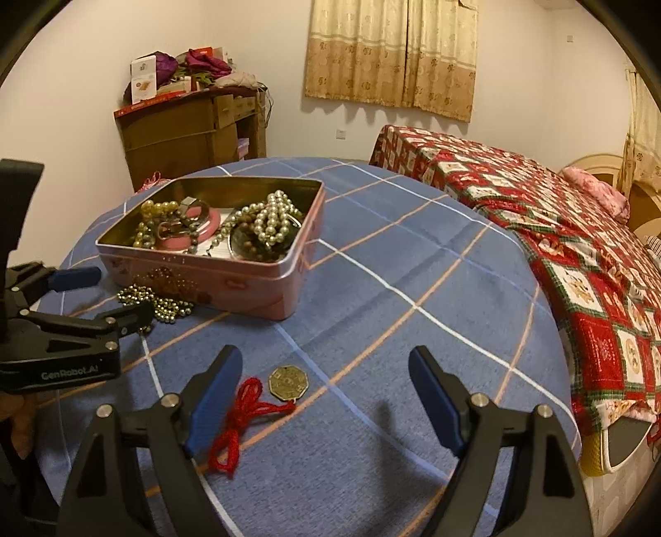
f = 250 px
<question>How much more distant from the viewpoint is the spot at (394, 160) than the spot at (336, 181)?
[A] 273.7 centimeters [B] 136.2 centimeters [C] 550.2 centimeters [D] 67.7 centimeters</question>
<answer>[D] 67.7 centimeters</answer>
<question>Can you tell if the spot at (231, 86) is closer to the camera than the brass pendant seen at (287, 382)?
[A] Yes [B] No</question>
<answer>[B] No</answer>
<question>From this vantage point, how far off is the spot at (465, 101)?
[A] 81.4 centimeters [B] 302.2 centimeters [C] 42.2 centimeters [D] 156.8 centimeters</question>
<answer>[D] 156.8 centimeters</answer>
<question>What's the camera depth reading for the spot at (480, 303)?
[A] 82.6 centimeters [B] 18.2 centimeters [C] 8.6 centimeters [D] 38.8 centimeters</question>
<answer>[B] 18.2 centimeters</answer>
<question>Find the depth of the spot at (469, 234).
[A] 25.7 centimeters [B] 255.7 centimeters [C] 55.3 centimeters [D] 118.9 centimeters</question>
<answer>[A] 25.7 centimeters</answer>
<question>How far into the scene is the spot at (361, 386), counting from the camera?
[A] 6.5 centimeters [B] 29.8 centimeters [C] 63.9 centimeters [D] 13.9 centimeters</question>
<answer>[D] 13.9 centimeters</answer>
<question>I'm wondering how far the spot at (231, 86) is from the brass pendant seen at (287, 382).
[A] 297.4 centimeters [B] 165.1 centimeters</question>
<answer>[B] 165.1 centimeters</answer>
